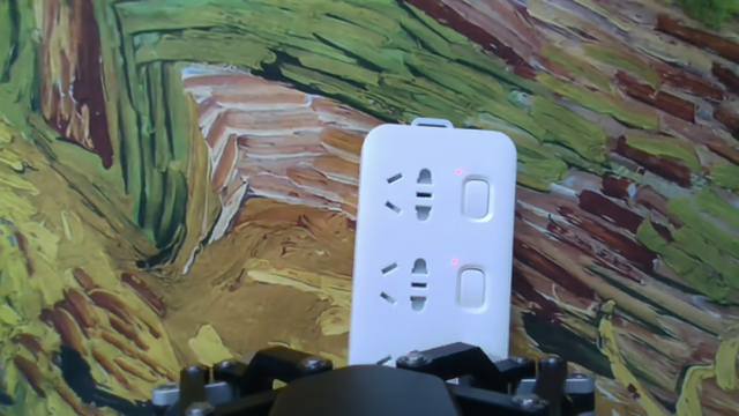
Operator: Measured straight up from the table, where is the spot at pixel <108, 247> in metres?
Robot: 0.000 metres.
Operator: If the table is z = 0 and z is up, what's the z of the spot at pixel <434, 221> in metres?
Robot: 0.028 metres.
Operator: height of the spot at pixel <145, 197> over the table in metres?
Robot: 0.000 metres.
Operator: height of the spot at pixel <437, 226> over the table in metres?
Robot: 0.028 metres.
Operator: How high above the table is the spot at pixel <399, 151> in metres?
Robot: 0.028 metres.
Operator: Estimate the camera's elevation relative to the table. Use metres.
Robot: 0.270 metres.
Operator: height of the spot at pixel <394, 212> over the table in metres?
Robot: 0.028 metres.
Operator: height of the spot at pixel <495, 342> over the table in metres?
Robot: 0.028 metres.
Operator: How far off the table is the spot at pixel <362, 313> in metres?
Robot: 0.028 metres.
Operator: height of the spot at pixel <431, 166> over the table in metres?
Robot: 0.029 metres.
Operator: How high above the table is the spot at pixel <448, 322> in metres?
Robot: 0.028 metres.
